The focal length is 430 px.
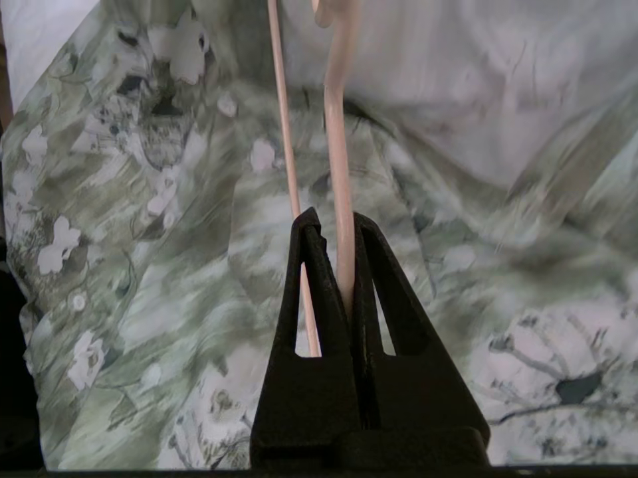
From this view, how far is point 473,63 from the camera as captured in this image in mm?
232

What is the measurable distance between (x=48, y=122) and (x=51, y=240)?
117 mm

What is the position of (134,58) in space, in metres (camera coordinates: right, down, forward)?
(-0.155, -0.152, 0.350)

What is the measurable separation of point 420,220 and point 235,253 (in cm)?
11.3

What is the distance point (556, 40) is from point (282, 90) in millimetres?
155

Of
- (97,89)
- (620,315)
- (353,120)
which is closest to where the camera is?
(620,315)

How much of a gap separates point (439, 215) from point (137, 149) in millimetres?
238

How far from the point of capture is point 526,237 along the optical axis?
8.03 inches

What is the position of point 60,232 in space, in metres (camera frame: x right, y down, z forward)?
(-0.216, -0.005, 0.346)

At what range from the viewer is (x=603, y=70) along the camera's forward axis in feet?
0.690

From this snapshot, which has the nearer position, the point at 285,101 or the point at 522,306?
the point at 522,306

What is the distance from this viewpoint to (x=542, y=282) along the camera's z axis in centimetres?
19.7

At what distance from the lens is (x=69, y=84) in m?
0.381

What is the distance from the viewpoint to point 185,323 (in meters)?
0.266

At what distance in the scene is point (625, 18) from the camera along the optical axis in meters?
0.210

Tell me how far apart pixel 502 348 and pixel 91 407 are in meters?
0.268

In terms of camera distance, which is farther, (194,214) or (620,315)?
(194,214)

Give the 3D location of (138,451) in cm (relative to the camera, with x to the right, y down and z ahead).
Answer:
(-11.4, 13.4, 26.2)

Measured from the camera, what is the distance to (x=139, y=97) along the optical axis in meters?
0.339

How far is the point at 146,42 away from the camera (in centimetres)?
34.7

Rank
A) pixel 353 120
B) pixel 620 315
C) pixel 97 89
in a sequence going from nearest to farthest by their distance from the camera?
pixel 620 315 < pixel 353 120 < pixel 97 89

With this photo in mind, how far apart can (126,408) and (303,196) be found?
180 mm
